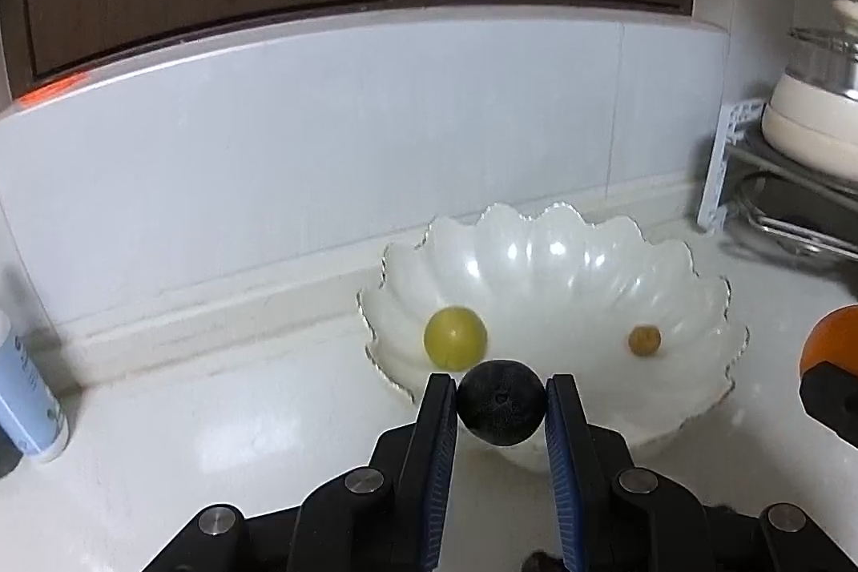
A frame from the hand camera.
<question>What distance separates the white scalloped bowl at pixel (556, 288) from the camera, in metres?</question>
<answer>Approx. 0.459 metres.</answer>
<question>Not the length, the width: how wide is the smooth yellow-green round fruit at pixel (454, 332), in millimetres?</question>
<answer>Approx. 47 millimetres.</answer>
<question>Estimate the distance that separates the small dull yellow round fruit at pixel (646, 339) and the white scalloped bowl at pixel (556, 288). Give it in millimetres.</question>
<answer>Approx. 109 millimetres.</answer>
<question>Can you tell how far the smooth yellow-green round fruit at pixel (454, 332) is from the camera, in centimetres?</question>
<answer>Approx. 35.5 centimetres.</answer>
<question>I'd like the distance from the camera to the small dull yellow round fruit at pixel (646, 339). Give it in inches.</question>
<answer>Approx. 14.9 inches.</answer>
